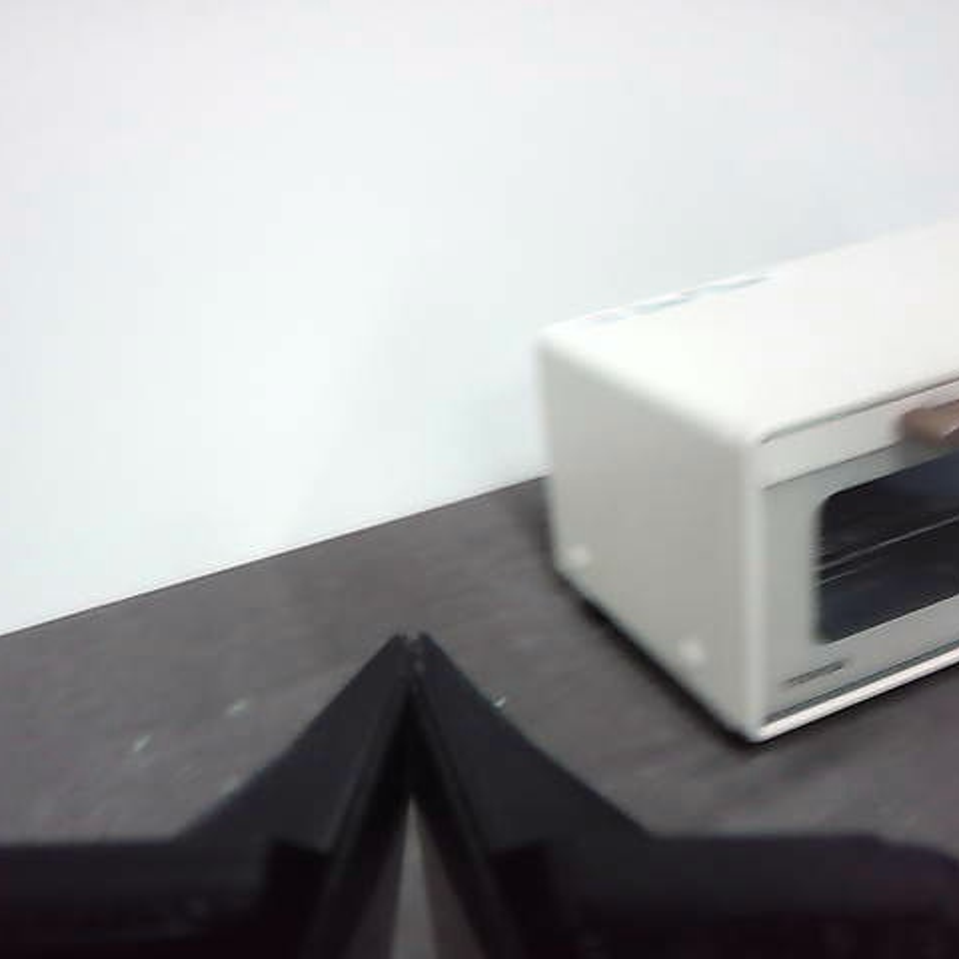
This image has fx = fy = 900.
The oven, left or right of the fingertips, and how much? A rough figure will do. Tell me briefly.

For the oven: 0.15 meters right.

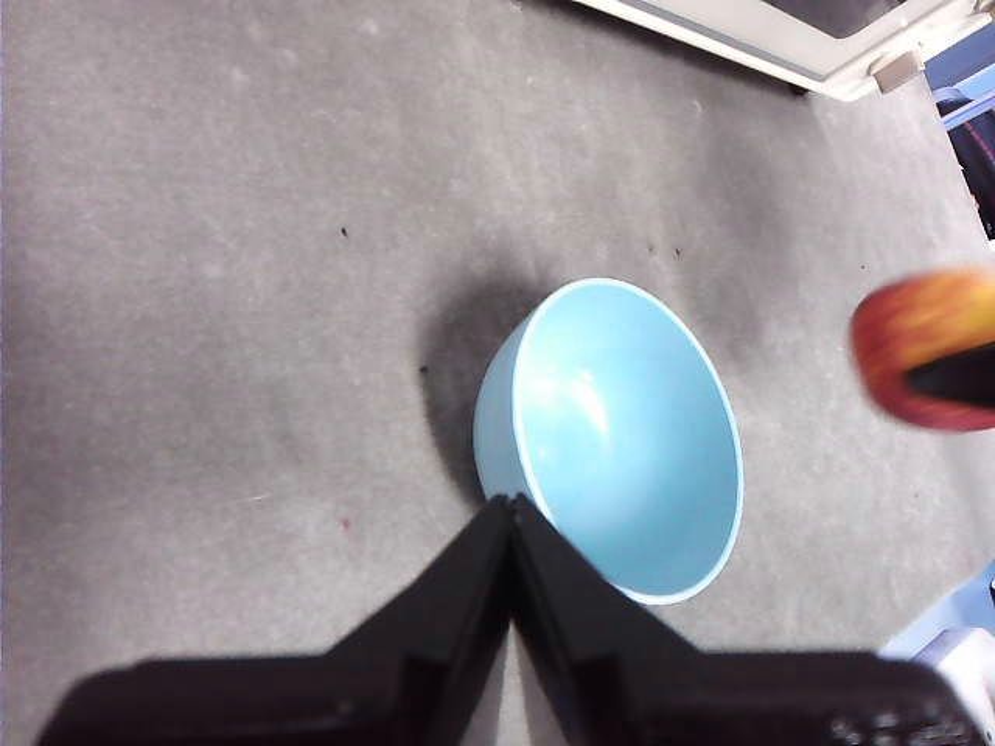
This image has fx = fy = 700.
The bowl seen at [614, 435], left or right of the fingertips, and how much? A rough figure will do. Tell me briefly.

For the bowl seen at [614, 435]: 0.05 meters right.

